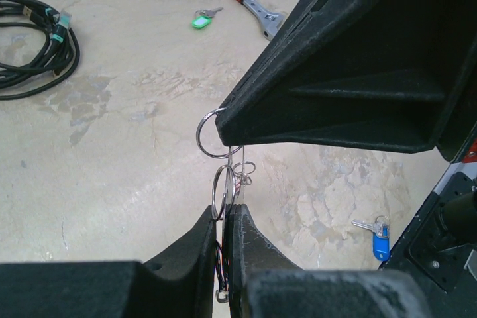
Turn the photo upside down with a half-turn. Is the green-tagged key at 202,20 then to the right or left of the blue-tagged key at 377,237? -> Right.
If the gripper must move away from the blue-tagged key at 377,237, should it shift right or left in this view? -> Left.
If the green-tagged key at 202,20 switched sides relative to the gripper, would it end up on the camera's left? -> No.
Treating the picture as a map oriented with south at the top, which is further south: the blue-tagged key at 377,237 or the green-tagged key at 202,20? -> The green-tagged key.
